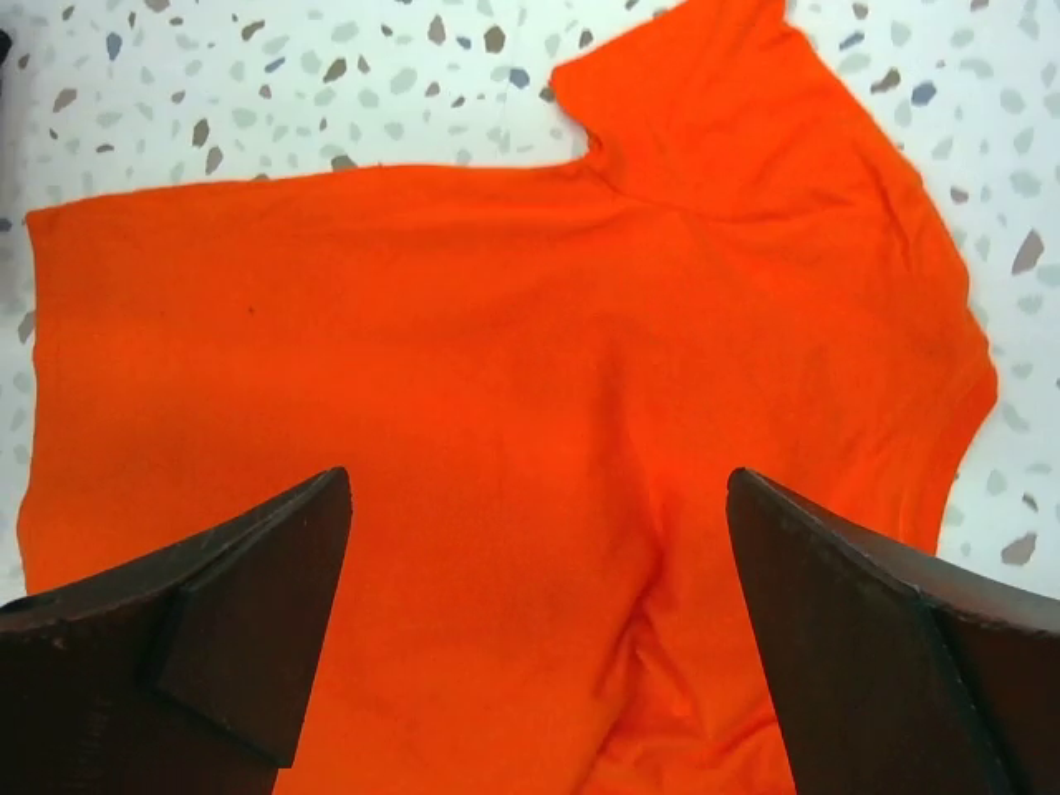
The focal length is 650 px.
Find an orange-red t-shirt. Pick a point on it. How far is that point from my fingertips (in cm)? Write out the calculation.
Where the fingertips would meet: at (537, 486), depth ≈ 14.9 cm
Orange-red t-shirt: at (539, 360), depth ≈ 39.7 cm
Ahead = object depth − fingertip depth = 39.7 − 14.9 = 24.8 cm
Right of the fingertips ≈ -0.1 cm
Down from the fingertips ≈ -4.7 cm
Total distance = √(ahead² + right² + down²) = √(24.8² + (-0.1)² + (-4.7)²) = 25.2 cm
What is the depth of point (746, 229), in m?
0.387
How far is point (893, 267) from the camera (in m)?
0.370
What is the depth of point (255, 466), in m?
0.415
